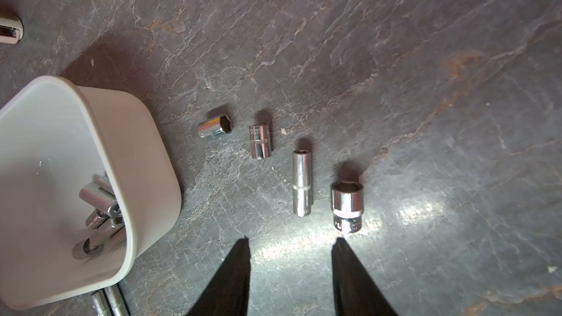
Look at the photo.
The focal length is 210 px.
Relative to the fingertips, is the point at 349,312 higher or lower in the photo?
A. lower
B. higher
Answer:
A. lower
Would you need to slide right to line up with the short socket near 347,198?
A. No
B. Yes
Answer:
B. Yes
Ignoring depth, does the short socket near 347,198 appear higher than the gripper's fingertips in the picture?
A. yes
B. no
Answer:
A. yes
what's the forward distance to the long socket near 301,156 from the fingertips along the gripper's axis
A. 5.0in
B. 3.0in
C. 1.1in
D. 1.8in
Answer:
B. 3.0in
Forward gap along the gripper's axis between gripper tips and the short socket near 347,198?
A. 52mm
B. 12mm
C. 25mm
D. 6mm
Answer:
A. 52mm
